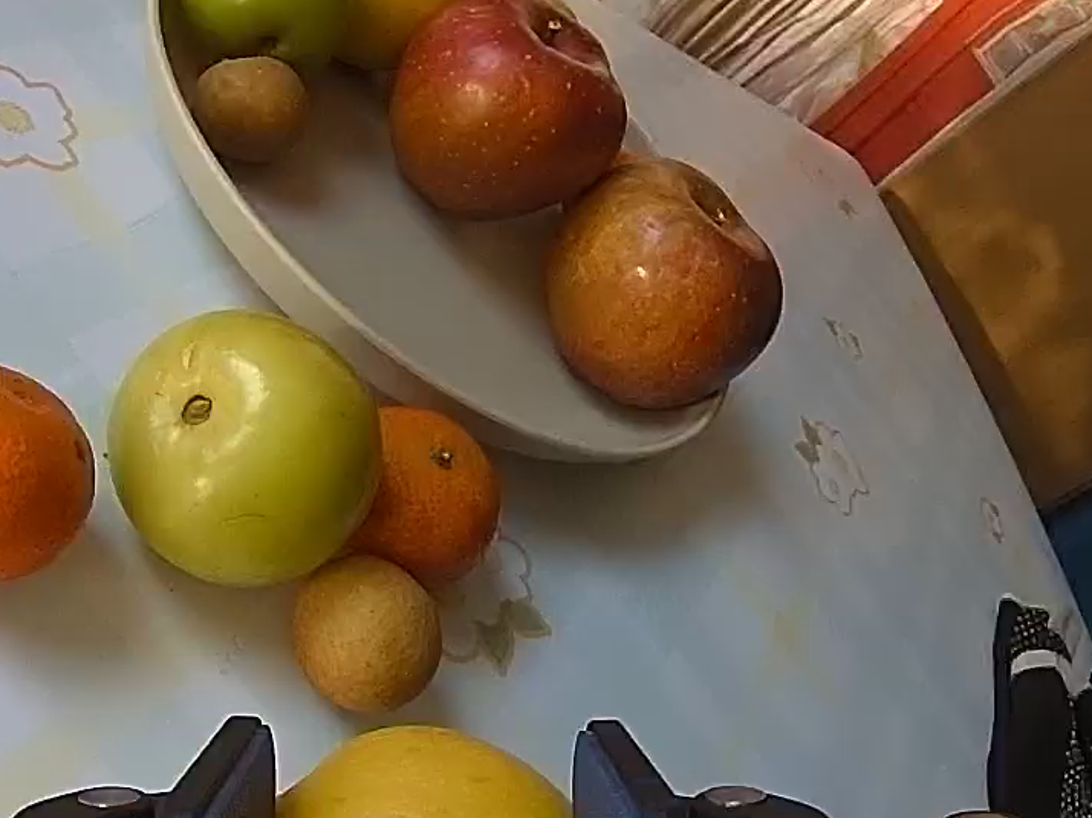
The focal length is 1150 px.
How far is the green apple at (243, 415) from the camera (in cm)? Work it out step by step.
Real size ~ 4.6 cm
Endpoints: (243, 311), (243, 586)
Size in the image = 586 - 311 = 275 px
Depth = focal length * real size / size in the image = 1150 * 4.6 / 275 = 19.2 cm
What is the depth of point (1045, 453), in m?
0.853
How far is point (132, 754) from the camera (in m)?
0.181
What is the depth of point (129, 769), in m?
0.180
